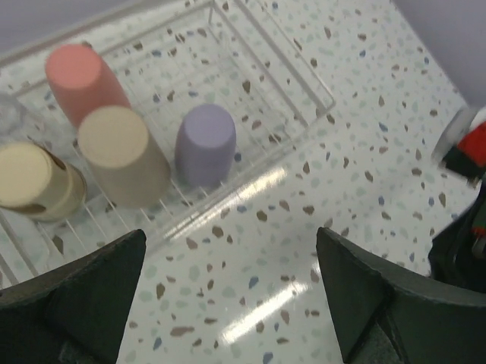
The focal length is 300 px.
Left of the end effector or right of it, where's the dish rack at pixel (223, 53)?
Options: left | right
left
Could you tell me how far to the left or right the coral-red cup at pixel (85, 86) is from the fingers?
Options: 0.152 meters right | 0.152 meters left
0.152 meters left
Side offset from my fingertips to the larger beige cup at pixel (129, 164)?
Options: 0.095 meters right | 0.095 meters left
0.095 meters left
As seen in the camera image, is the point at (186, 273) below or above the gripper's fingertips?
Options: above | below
below
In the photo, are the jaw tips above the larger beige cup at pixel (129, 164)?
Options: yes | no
no
